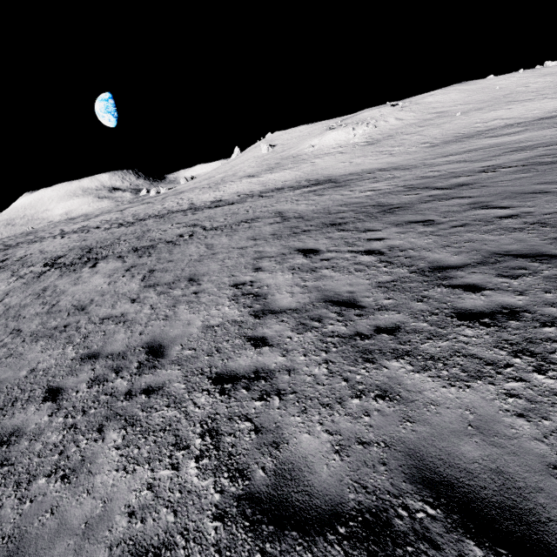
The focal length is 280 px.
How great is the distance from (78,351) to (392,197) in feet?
47.5

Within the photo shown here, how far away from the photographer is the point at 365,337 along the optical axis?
4.66m

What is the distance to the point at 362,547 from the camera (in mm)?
2164

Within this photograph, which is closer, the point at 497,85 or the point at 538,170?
the point at 538,170

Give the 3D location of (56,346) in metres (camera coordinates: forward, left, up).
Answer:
(7.38, 5.89, -1.81)

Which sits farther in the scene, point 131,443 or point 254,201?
point 254,201

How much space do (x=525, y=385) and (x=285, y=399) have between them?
2.80m

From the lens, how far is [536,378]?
125 inches

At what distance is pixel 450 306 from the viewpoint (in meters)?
4.86

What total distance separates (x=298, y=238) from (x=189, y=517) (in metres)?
9.70

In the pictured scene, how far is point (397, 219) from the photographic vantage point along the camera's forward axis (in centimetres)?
1063

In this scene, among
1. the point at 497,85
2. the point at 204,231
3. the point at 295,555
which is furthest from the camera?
the point at 497,85

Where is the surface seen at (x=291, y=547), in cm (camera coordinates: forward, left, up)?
(228, -11, -220)

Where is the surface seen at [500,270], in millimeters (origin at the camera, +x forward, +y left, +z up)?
(5625, -4491, 167)

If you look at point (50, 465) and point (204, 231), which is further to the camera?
point (204, 231)

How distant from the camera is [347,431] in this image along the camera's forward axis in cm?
315

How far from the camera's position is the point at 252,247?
11812 mm

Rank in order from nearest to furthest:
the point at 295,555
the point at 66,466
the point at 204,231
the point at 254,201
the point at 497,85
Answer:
the point at 295,555 → the point at 66,466 → the point at 204,231 → the point at 254,201 → the point at 497,85

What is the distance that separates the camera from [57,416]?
470 cm

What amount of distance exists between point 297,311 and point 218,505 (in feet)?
12.5

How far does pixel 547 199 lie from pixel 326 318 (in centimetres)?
885

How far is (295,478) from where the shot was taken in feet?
9.21

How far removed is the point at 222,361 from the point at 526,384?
4.25 m
